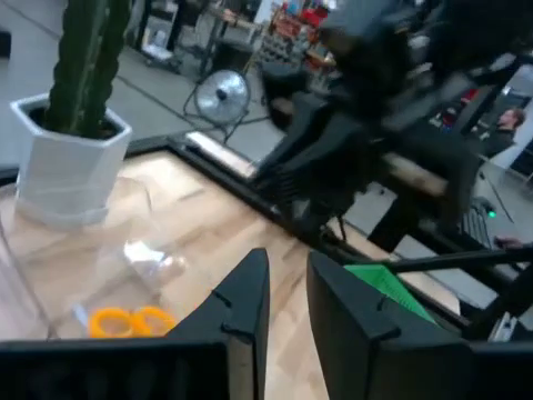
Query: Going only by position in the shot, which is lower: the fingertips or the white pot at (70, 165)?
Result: In the shot, the fingertips appear lower than the white pot at (70, 165).
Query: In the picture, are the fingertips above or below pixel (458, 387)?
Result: The fingertips appear above pixel (458, 387) in the picture.
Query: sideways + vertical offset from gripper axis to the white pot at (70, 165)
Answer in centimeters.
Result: The in-plane displacement from the gripper axis to the white pot at (70, 165) amounts to 24.6 centimetres left and 5.1 centimetres down.
